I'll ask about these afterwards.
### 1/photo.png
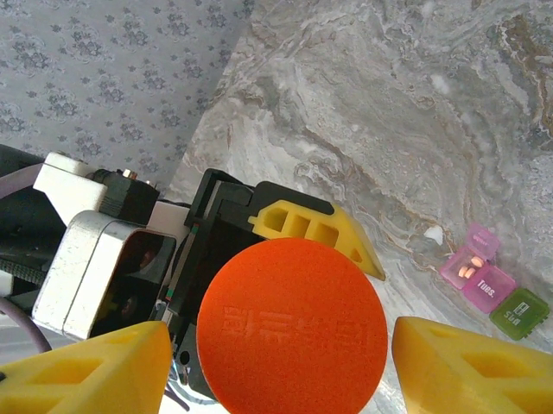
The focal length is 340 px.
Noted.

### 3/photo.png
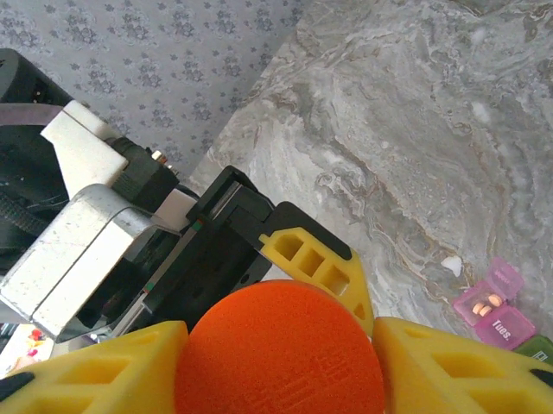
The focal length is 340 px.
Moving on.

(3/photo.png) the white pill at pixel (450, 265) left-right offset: 7.1 in to the right.
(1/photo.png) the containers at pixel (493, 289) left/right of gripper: Right.
